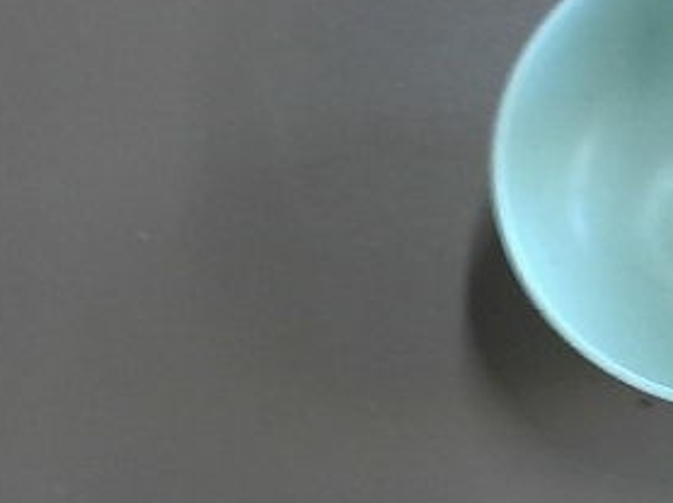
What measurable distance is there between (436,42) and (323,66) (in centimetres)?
3.8

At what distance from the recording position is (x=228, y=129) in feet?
1.226

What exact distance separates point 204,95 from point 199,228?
45mm

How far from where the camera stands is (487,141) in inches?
14.24

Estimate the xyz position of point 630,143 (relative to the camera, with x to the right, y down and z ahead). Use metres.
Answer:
(0.093, -0.034, 0.351)

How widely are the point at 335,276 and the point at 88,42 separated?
11.6 centimetres

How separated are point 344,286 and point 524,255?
7.7 cm

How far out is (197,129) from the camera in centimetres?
37.5

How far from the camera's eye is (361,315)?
357 millimetres

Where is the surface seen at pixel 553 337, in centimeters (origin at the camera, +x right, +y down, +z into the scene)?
(6.8, 2.7, 34.8)

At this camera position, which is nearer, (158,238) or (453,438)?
(453,438)

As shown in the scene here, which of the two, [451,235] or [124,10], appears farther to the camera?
[124,10]

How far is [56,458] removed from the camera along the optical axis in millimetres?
360

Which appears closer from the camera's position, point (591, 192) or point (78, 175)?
point (591, 192)

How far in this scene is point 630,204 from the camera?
349mm

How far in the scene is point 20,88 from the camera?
385mm

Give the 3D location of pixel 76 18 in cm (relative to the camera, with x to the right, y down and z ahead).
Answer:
(-8.7, -7.8, 38.7)

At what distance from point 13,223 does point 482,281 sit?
0.507 ft

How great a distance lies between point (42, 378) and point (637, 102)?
209 millimetres

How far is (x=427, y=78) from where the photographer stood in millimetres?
368

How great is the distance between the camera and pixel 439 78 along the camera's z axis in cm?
36.8
